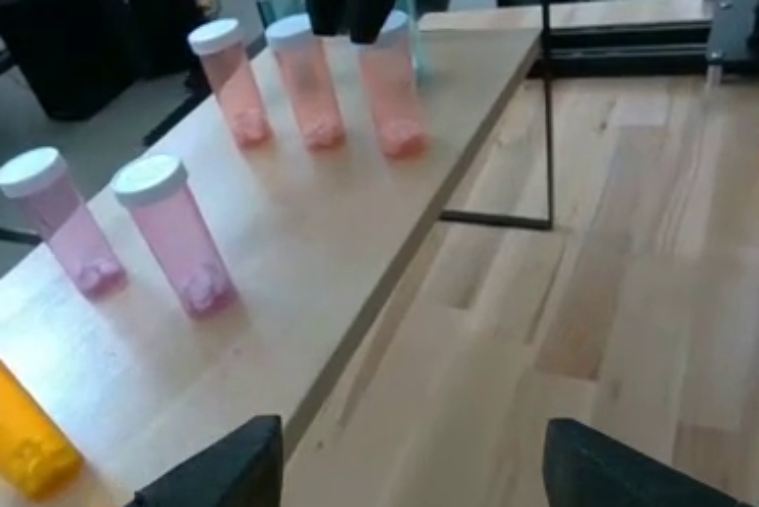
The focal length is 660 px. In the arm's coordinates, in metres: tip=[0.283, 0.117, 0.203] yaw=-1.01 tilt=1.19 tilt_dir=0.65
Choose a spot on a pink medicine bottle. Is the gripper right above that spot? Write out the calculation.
Pink medicine bottle: at (214, 37)
Where the gripper would land: below the picture
Gap right in the picture ≈ -0.089 m
Gap up in the picture ≈ 0.276 m
Picture right, in the arm's axes = (cos(yaw), sin(yaw)) = (cos(-1.01), sin(-1.01)) = (0.532, -0.847)
Picture up, in the arm's axes = (-sin(yaw), cos(yaw)) = (0.847, 0.532)
Move = gap right × picture right + gap up × picture up = -0.089 × (0.532, -0.847) + 0.276 × (0.847, 0.532) = (0.186, 0.222) m
Target = tip + move = (0.283, 0.117) + (0.186, 0.222) = (0.469, 0.339) m
Distance to move = √(0.186² + 0.222²) = 0.290 m
Lined up (within 0.02 m)? 0.290 ≥ 0.02, so no
